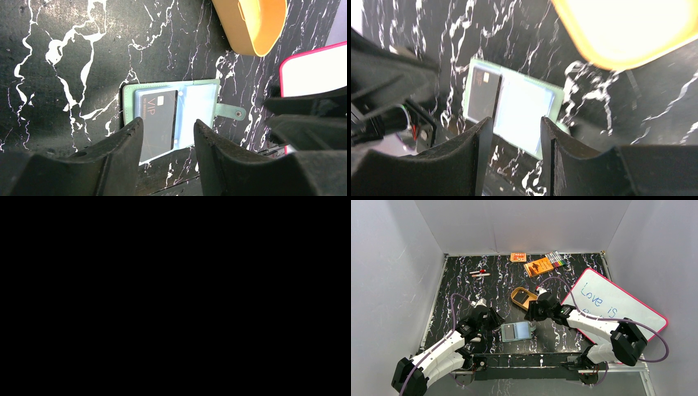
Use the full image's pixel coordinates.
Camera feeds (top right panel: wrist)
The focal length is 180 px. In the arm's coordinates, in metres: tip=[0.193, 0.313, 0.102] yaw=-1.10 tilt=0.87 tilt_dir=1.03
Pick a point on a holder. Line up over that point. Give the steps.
Holder: at (522, 108)
Spot straight below the gripper: (555, 104)
Offset right in the image ≈ -0.044 m
Offset up in the image ≈ -0.010 m
Image right, in the arm's axes = (cos(yaw), sin(yaw)) = (cos(-1.10), sin(-1.10)) = (0.454, -0.891)
Image up, in the arm's axes = (-sin(yaw), cos(yaw)) = (0.891, 0.454)
Move = offset right · image right + offset up · image up = -0.044 · (0.454, -0.891) + (-0.010) · (0.891, 0.454) = (-0.029, 0.035) m
Target = tip + move = (0.193, 0.313) + (-0.029, 0.035) = (0.164, 0.348) m
Length of the move = √((-0.029)² + 0.035²) = 0.045 m
Lined up before moving (within 0.02 m)? 0.045 ≥ 0.02, so no
